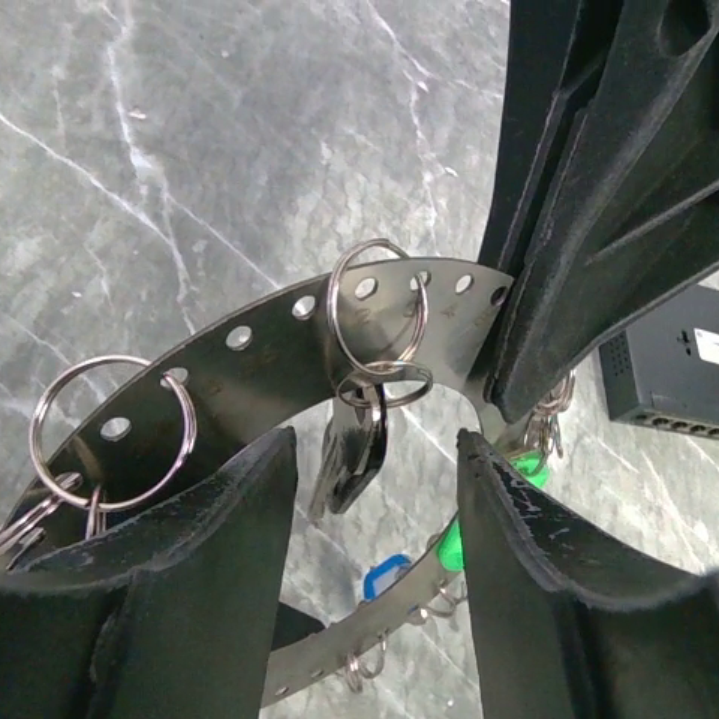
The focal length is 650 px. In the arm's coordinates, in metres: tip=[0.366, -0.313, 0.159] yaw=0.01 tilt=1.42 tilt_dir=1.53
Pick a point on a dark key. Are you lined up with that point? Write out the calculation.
Dark key: pixel (352, 441)
Going straight down, the gripper lands at: (374, 439)
Gap right in the picture: about -0.010 m
Gap up in the picture: about -0.008 m
Picture right, in the arm's axes = (cos(yaw), sin(yaw)) = (cos(0.01), sin(0.01)) = (1.000, 0.010)
Picture up, in the arm's axes = (-sin(yaw), cos(yaw)) = (-0.010, 1.000)
Move = gap right * picture right + gap up * picture up = -0.010 * (1.000, 0.010) + (-0.008) * (-0.010, 1.000) = (-0.010, -0.008) m
New position = tip + move = (0.366, -0.313) + (-0.010, -0.008) = (0.356, -0.321) m
Length of the move = sqrt((-0.010)^2 + (-0.008)^2) = 0.013 m
Lined up (within 0.02 m)? 0.013 < 0.02, so yes
